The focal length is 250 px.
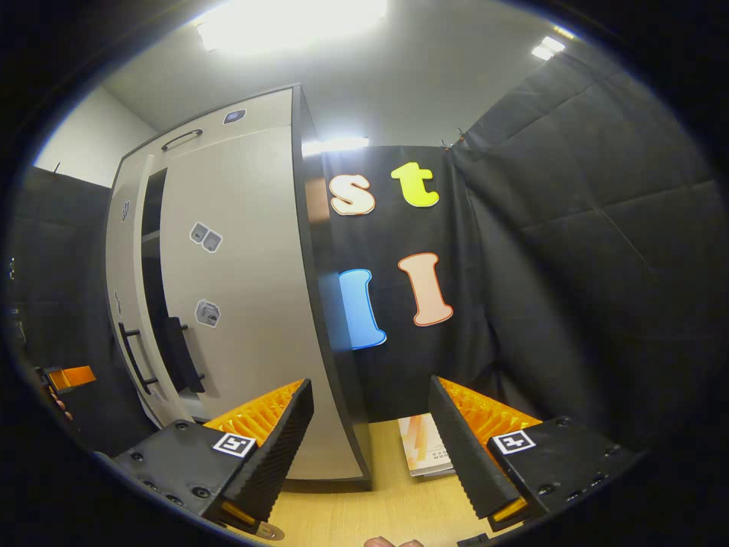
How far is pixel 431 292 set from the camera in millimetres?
923

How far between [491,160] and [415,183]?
0.38 m

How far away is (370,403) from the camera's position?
798mm

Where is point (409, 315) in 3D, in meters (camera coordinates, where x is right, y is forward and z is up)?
(0.171, 0.888, -0.181)

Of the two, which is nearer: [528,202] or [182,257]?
[182,257]

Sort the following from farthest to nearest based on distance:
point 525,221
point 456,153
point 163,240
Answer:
point 456,153, point 525,221, point 163,240

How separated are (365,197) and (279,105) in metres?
0.65

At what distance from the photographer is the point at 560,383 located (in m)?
0.51

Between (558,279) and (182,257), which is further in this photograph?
(558,279)

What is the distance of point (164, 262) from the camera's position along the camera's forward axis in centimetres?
28.1

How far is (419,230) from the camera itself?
3.234ft

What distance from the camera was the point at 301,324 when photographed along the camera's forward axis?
0.32 metres

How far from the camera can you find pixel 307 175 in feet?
1.16

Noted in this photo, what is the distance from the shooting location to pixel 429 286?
92.8 centimetres

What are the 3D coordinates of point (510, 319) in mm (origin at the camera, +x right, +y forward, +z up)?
(553, 778, -195)

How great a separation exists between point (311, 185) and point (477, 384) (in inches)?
40.66

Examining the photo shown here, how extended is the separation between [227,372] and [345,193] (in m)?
0.85

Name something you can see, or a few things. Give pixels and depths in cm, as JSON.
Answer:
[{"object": "cabinet", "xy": [238, 304], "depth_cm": 30.5}, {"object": "booklet", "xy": [424, 448], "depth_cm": 44.4}]
